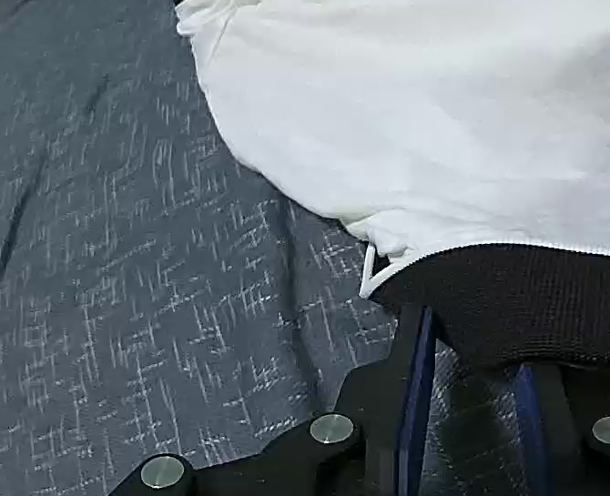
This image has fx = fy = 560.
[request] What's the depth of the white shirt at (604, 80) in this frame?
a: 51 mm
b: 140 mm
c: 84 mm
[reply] b
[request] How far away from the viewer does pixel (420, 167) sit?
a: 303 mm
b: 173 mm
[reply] b
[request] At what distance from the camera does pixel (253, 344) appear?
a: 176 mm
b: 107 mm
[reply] a
